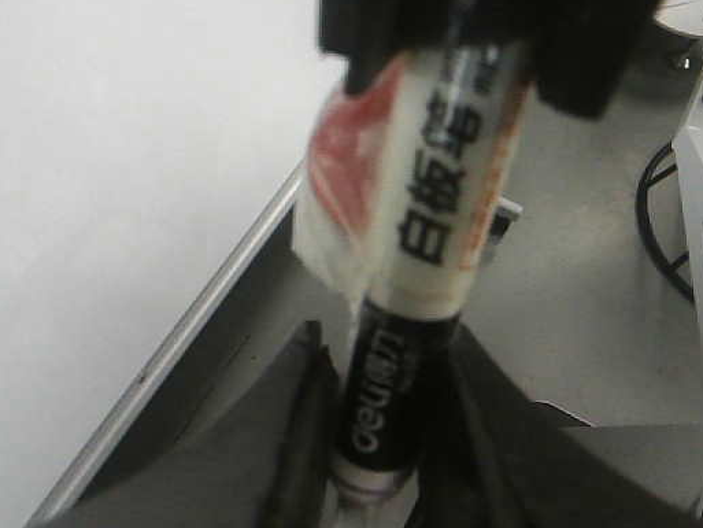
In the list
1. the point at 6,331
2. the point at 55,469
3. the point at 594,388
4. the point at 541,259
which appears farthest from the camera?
the point at 541,259

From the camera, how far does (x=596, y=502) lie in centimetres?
6.5

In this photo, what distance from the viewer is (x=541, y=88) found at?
6.4 cm

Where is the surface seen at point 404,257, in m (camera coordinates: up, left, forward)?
(0.001, -0.007, 0.082)

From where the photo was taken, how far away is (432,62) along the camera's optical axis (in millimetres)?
65

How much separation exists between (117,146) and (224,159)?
3.04 inches

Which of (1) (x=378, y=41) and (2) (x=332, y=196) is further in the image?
(2) (x=332, y=196)

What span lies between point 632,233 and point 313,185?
1420 mm

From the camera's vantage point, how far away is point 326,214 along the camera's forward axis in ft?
0.302

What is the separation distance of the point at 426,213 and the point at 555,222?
1382 millimetres

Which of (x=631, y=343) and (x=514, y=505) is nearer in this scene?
(x=514, y=505)

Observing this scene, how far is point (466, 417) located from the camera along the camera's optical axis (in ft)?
0.280

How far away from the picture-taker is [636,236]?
137.9 cm

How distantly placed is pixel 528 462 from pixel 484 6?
47 mm

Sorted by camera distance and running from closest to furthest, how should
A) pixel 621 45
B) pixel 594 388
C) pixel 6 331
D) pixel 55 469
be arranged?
pixel 621 45
pixel 6 331
pixel 55 469
pixel 594 388

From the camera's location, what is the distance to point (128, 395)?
1.425ft

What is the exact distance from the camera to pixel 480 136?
0.224 ft

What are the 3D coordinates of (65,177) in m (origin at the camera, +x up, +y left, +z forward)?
(0.048, 0.158, 0.379)

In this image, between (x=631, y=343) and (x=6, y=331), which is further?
(x=631, y=343)

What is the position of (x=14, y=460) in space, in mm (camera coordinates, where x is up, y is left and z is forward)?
(-106, 184, 389)

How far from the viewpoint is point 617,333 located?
1276 mm

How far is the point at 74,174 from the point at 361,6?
0.358 meters

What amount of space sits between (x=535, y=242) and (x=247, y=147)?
1003 millimetres
